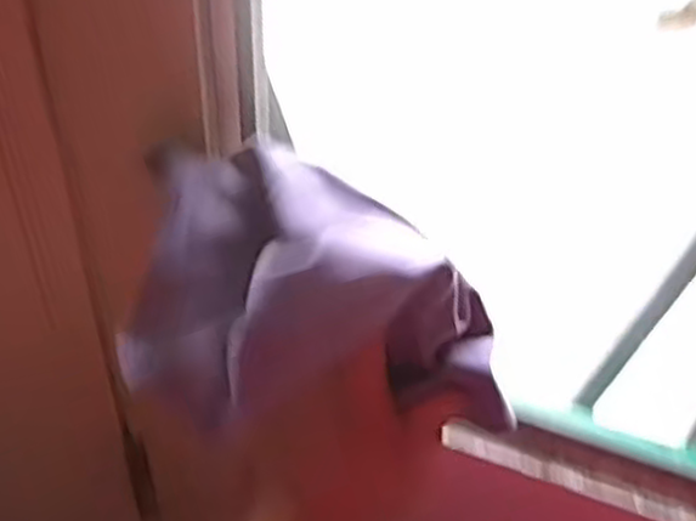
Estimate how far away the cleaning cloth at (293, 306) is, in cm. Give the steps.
Opposite edges: (120, 333), (491, 333)
True size: about 16.4 cm
Apparent size = 491 - 120 = 371 px
Focal length: about 910 px
Distance = focal length * true size / apparent size = 910 * 16.4 / 371 = 40.2 cm
